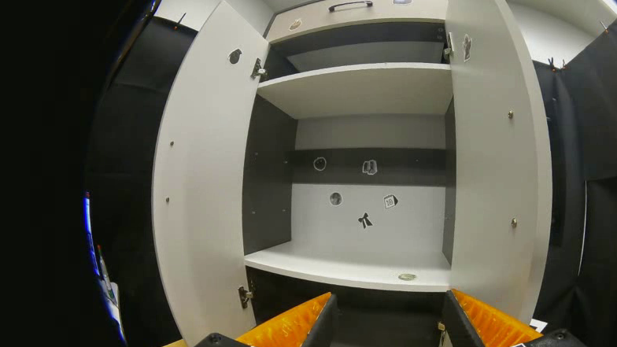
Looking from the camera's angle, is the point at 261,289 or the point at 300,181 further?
the point at 300,181

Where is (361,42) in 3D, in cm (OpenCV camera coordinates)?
(9.1, -38.3, 49.3)

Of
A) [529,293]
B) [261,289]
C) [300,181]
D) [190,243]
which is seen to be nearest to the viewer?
[529,293]

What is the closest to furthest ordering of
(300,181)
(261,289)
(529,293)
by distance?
(529,293), (261,289), (300,181)

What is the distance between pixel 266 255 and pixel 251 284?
99mm

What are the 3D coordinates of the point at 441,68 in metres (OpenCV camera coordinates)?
(0.217, -0.236, 0.346)

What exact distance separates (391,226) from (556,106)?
92.0 cm

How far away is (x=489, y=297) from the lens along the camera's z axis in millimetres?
135

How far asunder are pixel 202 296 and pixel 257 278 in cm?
20.7

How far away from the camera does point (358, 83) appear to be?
18.88 inches

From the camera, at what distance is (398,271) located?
16.21 inches

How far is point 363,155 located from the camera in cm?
69.5

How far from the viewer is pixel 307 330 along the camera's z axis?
96 millimetres

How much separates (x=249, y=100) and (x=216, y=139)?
147mm

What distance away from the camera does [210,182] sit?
45.4cm

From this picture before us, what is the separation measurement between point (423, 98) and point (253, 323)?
790 mm

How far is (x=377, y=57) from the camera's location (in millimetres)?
553

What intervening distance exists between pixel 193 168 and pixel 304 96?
32.8cm

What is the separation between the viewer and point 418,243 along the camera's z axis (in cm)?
59.1

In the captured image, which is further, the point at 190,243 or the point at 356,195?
the point at 356,195

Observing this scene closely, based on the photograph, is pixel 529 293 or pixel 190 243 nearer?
pixel 529 293

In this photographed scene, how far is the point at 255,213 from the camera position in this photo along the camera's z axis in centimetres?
60.5

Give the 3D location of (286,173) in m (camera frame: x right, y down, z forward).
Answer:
(-0.072, -0.002, 0.748)
